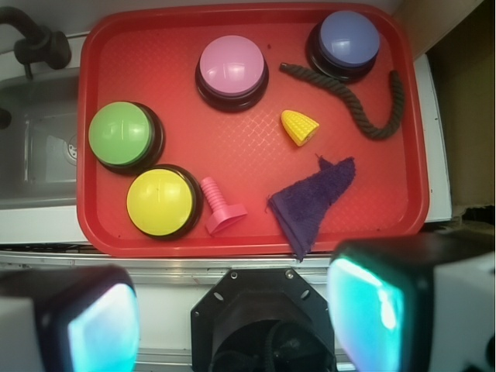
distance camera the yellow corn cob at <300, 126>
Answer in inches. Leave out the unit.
11
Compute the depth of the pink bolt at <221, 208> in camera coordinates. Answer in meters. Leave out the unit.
0.26
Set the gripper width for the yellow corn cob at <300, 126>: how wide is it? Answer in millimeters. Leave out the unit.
27
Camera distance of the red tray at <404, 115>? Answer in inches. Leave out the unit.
12
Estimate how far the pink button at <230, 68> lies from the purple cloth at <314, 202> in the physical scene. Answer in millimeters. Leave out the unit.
171
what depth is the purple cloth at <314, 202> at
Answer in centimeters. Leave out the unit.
28
